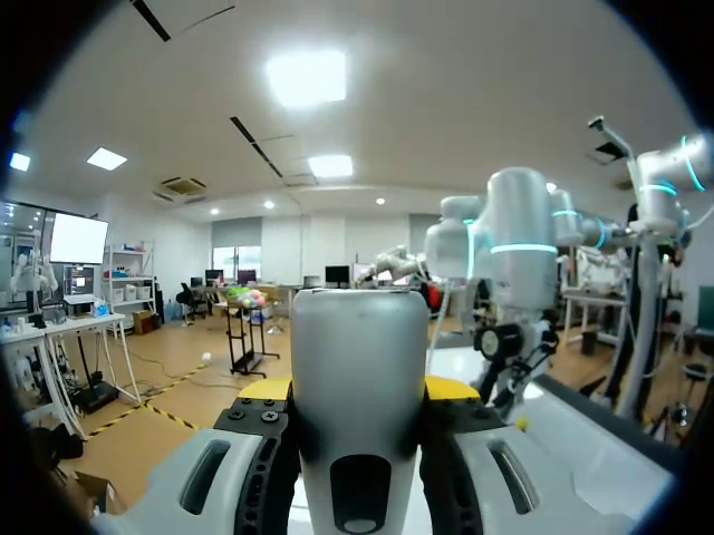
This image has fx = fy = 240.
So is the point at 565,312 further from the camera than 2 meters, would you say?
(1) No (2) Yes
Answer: 2
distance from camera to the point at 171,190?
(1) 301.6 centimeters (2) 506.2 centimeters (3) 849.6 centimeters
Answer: 1
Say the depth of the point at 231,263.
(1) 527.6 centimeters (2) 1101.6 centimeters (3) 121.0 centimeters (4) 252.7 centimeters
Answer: 1
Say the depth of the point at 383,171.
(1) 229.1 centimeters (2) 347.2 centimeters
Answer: 2
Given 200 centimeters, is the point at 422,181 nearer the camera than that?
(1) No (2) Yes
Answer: 1
